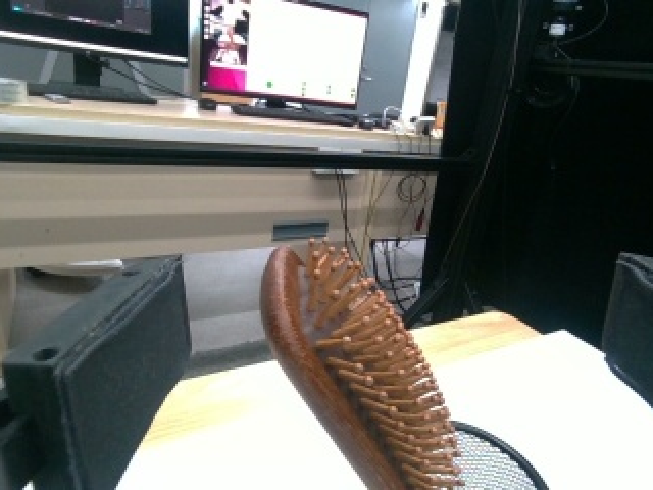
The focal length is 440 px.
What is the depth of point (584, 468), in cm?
37.1
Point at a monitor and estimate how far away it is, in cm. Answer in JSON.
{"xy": [282, 52], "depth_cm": 160.7}
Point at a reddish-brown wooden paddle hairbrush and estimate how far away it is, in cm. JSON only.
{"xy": [347, 352], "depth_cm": 14.4}
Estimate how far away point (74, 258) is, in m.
1.237
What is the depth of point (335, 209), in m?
1.604
